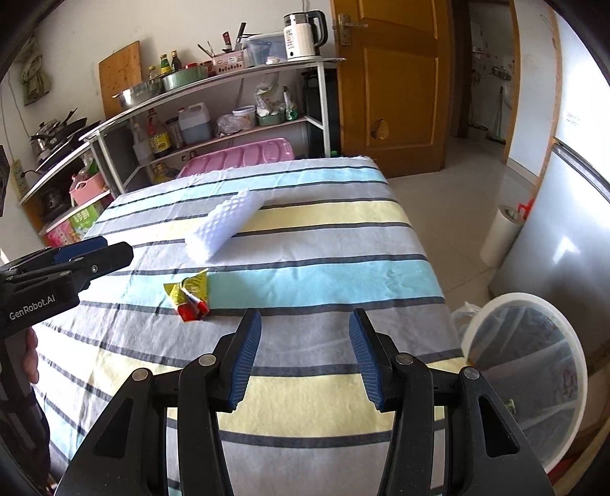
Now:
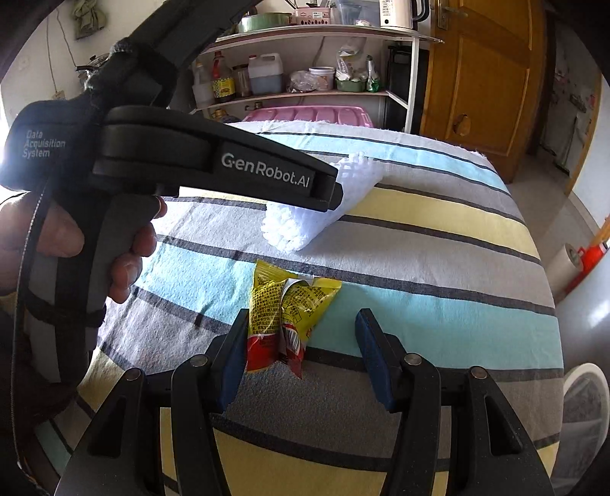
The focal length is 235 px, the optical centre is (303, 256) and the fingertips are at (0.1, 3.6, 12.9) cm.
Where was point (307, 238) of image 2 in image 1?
[212, 252]
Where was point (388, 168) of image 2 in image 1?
[273, 193]
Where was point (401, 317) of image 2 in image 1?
[269, 283]
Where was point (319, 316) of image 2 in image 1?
[205, 291]
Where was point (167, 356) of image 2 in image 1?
[142, 335]
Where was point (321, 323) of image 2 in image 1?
[211, 294]
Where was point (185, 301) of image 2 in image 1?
[149, 302]
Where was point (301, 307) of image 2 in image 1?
[192, 289]
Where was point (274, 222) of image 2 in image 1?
[192, 247]
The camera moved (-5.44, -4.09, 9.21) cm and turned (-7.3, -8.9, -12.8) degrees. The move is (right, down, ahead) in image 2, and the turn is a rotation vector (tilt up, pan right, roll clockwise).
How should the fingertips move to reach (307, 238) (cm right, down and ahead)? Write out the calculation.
In image 1: (212, 252)
Lens distortion: too large to triangulate
Depth ≈ 14.2 cm
Right of the camera = (x − centre x) × depth / focal length = (307 − 303) × 14.2 / 235 = 0.2 cm
Down from the camera = (y − centre y) × depth / focal length = (238 − 256) × 14.2 / 235 = -1.1 cm
From the fingertips = (right, down, depth) − fingertips = (0.2, -1.1, 14.2) − (0.1, 3.6, 12.9) = (0.1, -4.7, 1.3) cm
Would the fingertips close on that exact spot? no
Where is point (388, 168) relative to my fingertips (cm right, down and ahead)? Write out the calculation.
In image 1: (273, 193)
Lens distortion: too large to triangulate
Depth ≈ 21.5 cm
Right of the camera ≈ 8.6 cm
Down from the camera ≈ -8.9 cm
From the fingertips = (right, down, depth) − fingertips = (8.6, -8.9, 21.5) − (0.1, 3.6, 12.9) = (8.5, -12.5, 8.6) cm
Would the fingertips close on that exact spot? no
